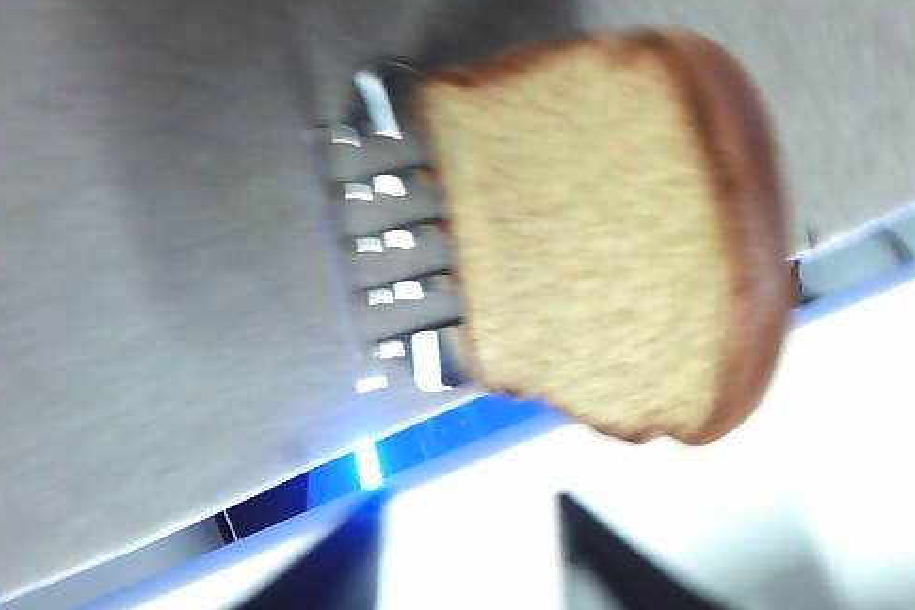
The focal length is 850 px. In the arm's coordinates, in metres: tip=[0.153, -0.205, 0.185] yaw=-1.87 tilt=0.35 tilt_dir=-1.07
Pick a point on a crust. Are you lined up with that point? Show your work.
Crust: pixel (723, 100)
Where the gripper would land: (348, 366)
Error right in the image ~ 0.063 m
Error up in the image ~ 0.072 m
Image right, in the arm's axes = (cos(yaw), sin(yaw)) = (cos(-1.87), sin(-1.87)) = (-0.295, -0.956)
Image up, in the arm's axes = (-sin(yaw), cos(yaw)) = (0.956, -0.295)
Move = error right * image right + error up * image up = 0.063 * (-0.295, -0.956) + 0.072 * (0.956, -0.295) = (0.050, -0.081) m
Target = tip + move = (0.153, -0.205) + (0.050, -0.081) = (0.203, -0.286) m
Distance to move = sqrt(0.050**2 + (-0.081)**2) = 0.095 m
Lined up (within 0.02 m)? 0.095 >= 0.02, so no
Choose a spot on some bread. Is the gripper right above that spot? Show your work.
Bread: pixel (605, 162)
Where the gripper would land: (348, 366)
Error right in the image ~ 0.051 m
Error up in the image ~ 0.062 m
Image right, in the arm's axes = (cos(yaw), sin(yaw)) = (cos(-1.87), sin(-1.87)) = (-0.295, -0.956)
Image up, in the arm's axes = (-sin(yaw), cos(yaw)) = (0.956, -0.295)
Move = error right * image right + error up * image up = 0.051 * (-0.295, -0.956) + 0.062 * (0.956, -0.295) = (0.044, -0.067) m
Target = tip + move = (0.153, -0.205) + (0.044, -0.067) = (0.197, -0.272) m
Distance to move = sqrt(0.044**2 + (-0.067)**2) = 0.080 m
Lined up (within 0.02 m)? 0.080 >= 0.02, so no
